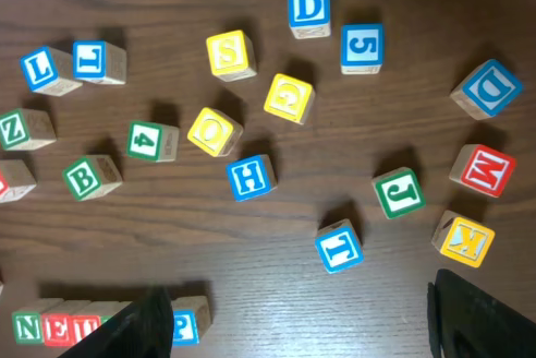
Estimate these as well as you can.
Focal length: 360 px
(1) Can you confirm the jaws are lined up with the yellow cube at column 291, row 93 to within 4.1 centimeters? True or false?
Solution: true
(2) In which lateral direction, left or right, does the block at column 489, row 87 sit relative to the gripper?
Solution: right
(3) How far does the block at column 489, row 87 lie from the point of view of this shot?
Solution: 24.8 centimeters
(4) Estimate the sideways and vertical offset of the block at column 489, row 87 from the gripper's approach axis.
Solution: right 13.8 centimeters; up 2.6 centimeters
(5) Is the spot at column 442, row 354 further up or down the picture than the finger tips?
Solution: down
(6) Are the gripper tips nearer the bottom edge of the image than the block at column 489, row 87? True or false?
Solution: true
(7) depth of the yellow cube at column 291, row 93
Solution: 27.0 centimeters
